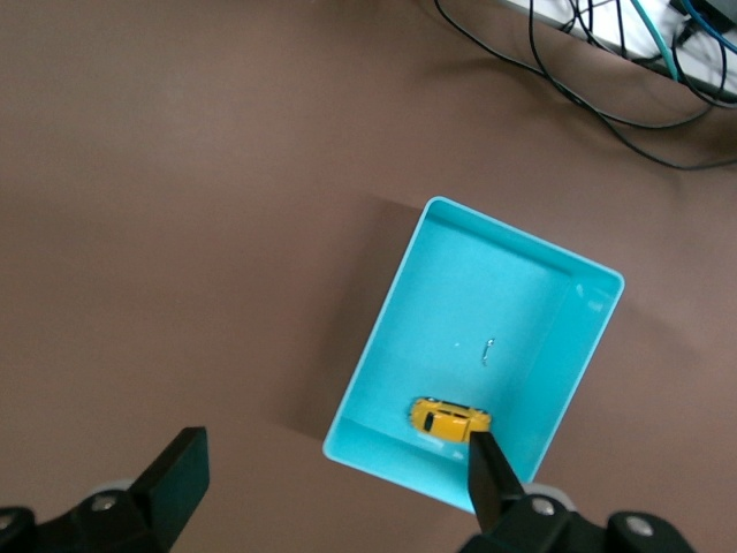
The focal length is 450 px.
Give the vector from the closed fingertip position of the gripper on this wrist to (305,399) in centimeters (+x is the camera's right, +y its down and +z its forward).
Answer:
(-7.8, 10.4, 44.0)

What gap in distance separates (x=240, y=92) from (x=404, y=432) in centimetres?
49.7

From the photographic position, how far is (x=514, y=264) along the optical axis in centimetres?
59.1

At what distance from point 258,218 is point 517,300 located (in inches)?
14.12

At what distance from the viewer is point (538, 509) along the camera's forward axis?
10.2 centimetres

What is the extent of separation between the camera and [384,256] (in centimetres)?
58.7

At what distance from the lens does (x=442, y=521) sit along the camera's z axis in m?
0.63

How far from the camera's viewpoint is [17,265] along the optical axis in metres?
0.58

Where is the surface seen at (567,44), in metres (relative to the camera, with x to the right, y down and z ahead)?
(0.251, -0.299, 0.565)

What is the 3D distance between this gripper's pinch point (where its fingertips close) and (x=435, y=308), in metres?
0.44

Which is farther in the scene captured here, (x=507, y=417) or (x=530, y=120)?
(x=507, y=417)

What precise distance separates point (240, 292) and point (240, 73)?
10.98 inches

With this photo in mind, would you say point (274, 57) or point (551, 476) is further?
point (551, 476)

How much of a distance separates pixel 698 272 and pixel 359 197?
468mm

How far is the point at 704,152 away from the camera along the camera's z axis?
581 mm

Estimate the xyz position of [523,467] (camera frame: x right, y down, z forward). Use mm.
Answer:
(183, 227, 533)

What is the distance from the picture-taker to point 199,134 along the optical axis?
1.858ft

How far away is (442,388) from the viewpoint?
0.60 metres

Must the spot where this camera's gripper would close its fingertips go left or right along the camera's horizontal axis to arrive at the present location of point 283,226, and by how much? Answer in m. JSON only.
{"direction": "left", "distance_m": 0.103}

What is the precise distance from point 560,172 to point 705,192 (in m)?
0.20

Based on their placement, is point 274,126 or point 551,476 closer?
point 274,126

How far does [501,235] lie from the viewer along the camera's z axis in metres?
0.54

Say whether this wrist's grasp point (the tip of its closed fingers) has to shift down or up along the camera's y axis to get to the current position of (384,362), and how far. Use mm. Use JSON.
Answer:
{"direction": "down", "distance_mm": 53}

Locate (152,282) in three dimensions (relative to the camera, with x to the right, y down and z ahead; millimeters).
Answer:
(-288, 6, 584)

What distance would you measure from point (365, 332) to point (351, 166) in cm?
21.8
